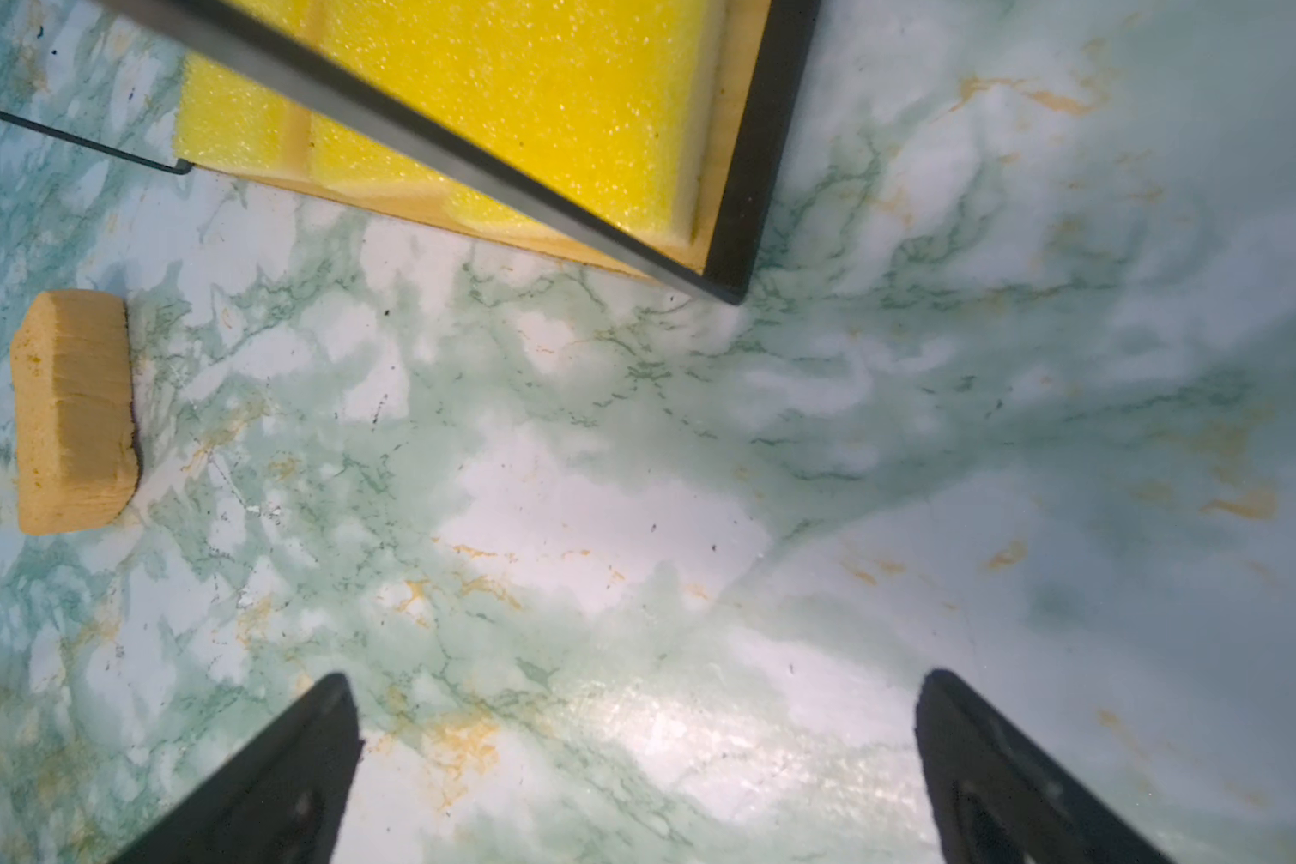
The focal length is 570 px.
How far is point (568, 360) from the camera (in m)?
0.18
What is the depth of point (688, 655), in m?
0.15
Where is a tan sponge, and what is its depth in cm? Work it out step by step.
Location: (70, 347)
Opposite edges: (15, 414), (130, 408)
Apparent size = √((130 - 15)² + (414 - 408)²) = 115 px
True size ≈ 5.8 cm
Depth = focal length · true size / apparent size = 570 · 5.8 / 115 = 28.7 cm
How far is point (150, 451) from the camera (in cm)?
30.1
